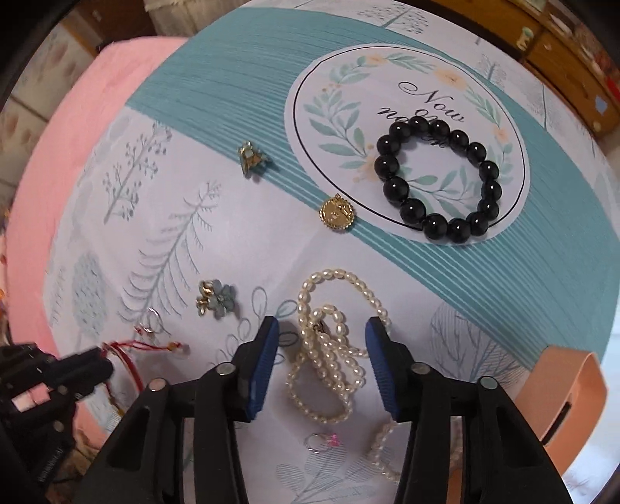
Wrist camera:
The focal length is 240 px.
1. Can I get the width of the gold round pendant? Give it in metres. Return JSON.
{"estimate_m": 0.020}
